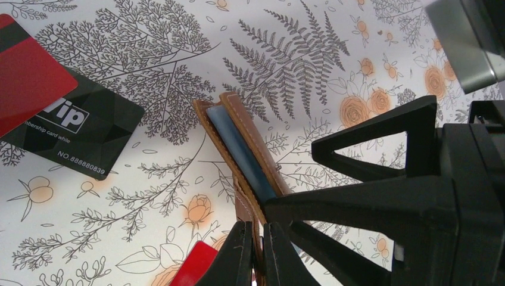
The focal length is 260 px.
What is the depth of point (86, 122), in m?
0.159
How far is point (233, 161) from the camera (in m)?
0.129
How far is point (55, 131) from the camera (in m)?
0.152
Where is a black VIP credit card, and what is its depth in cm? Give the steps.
Location: (78, 132)
Opposite edges: (53, 161), (95, 82)
Size in the image = √((95 − 53)² + (161 − 82)²) = 89 px
Actual size ≈ 5.3 cm
Depth = focal length × actual size ÷ size in the image = 260 × 5.3 ÷ 89 = 15.5 cm
